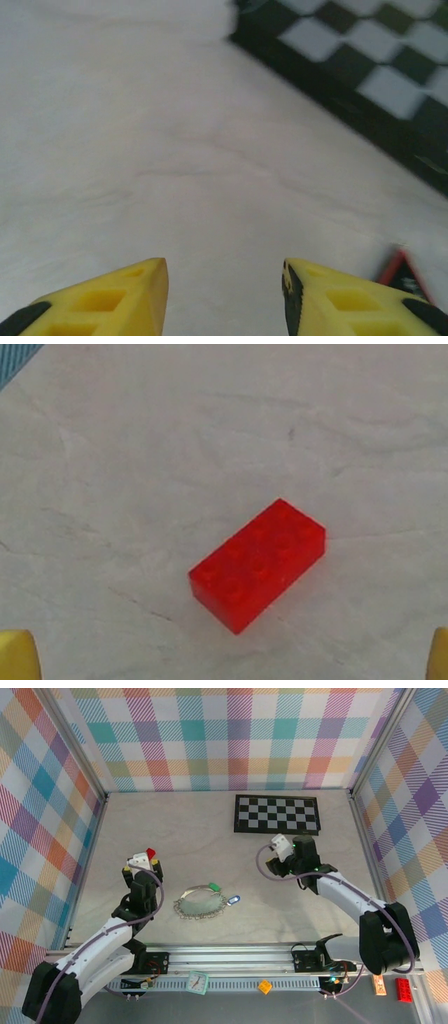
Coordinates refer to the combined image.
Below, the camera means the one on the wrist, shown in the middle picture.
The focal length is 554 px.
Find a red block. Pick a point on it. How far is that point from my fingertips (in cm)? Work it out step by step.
Where the fingertips would meet: pixel (233, 660), depth ≈ 9.3 cm
Red block: pixel (259, 563), depth ≈ 25.1 cm
Forward = object depth − fingertip depth = 25.1 − 9.3 = 15.8 cm
Right of the fingertips ≈ 1.3 cm
Down from the fingertips ≈ 1.6 cm
Total distance = √(forward² + right² + down²) = √(15.8² + 1.3² + 1.6²) = 15.9 cm
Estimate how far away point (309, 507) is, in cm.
30.1
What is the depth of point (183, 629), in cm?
25.6
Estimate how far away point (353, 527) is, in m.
0.29
